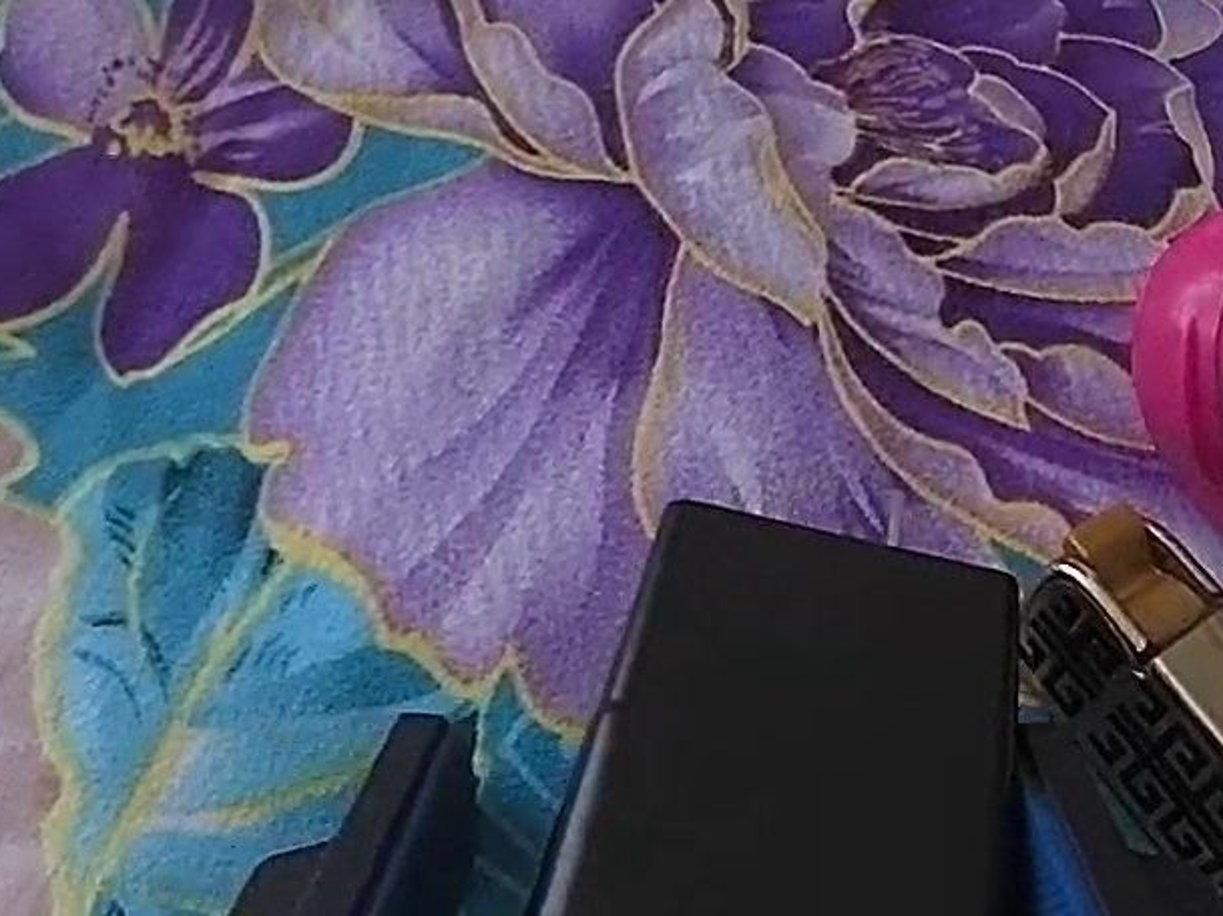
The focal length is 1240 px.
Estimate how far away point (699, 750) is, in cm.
10.5
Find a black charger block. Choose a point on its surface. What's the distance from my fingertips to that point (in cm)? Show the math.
Where the fingertips would meet: at (715, 741), depth ≈ 13.1 cm
Black charger block: at (778, 848), depth ≈ 10.0 cm
Forward = object depth − fingertip depth = 10.0 − 13.1 = -3.1 cm
Right of the fingertips ≈ 0.5 cm
Down from the fingertips ≈ 0.1 cm
Straight-line distance = √(forward² + right² + down²) = √((-3.1)² + 0.5² + 0.1²) = 3.1 cm
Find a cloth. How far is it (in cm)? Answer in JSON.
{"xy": [119, 250], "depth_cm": 16.0}
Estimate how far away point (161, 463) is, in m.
0.144
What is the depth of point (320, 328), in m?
0.158
